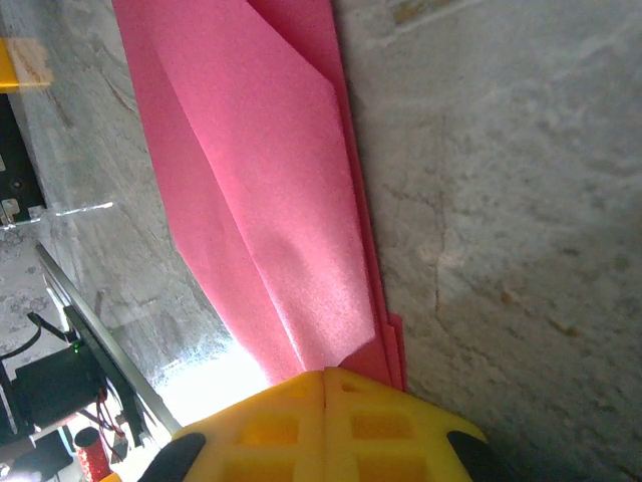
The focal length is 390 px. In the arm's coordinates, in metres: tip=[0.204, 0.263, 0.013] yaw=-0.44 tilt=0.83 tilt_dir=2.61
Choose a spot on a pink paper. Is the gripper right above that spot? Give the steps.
Pink paper: at (239, 85)
Going straight down, the gripper lands at: (334, 384)
Error right in the image ≈ -0.022 m
Error up in the image ≈ 0.067 m
Image right, in the arm's axes = (cos(yaw), sin(yaw)) = (cos(-0.44), sin(-0.44)) = (0.905, -0.426)
Image up, in the arm's axes = (-sin(yaw), cos(yaw)) = (0.426, 0.905)
Move = error right × image right + error up × image up = -0.022 × (0.905, -0.426) + 0.067 × (0.426, 0.905) = (0.009, 0.070) m
Goal = tip + move = (0.204, 0.263) + (0.009, 0.070) = (0.213, 0.333) m
Length of the move = √(0.009² + 0.070²) = 0.071 m
Lined up (within 0.02 m)? 0.071 ≥ 0.02, so no
